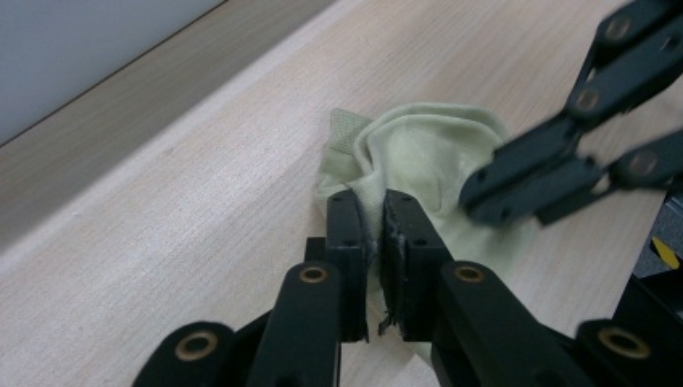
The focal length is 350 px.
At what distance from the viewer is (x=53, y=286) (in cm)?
12.1

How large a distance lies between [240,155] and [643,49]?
0.458 feet

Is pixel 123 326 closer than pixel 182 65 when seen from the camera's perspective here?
Yes

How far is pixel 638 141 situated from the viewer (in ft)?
0.637

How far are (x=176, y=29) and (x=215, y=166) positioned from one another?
6.8cm

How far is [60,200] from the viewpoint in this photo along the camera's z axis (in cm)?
13.0

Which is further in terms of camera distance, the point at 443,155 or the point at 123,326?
the point at 443,155

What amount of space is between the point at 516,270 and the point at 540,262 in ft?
0.047

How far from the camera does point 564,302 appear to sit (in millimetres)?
156

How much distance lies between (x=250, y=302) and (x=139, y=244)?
0.154ft

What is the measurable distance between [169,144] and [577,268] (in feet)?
0.624

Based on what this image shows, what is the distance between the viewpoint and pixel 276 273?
13.7cm

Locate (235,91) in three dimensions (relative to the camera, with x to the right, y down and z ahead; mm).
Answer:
(-47, -46, 156)

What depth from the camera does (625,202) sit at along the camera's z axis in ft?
0.586

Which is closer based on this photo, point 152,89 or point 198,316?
point 198,316

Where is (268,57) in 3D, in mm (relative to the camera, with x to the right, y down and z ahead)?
(-35, -64, 165)

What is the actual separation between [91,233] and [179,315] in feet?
0.148

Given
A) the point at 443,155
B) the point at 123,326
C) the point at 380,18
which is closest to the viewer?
the point at 123,326

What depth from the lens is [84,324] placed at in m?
0.120

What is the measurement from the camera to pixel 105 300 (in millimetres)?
123

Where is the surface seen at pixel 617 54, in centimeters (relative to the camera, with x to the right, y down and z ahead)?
(8.5, -4.3, 10.7)

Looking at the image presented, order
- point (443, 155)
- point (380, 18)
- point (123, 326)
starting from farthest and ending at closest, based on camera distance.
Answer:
point (380, 18)
point (443, 155)
point (123, 326)

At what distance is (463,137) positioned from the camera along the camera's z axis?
153 mm

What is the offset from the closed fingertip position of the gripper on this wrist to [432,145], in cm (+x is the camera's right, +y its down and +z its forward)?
(3.0, -2.8, 3.7)

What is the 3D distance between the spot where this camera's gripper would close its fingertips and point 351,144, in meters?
0.049

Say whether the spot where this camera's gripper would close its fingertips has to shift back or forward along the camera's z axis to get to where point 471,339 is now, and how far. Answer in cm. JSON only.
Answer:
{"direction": "back", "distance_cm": 6.0}

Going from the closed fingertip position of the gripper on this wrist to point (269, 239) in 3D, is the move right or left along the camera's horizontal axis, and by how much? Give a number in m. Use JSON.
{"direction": "left", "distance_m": 0.038}
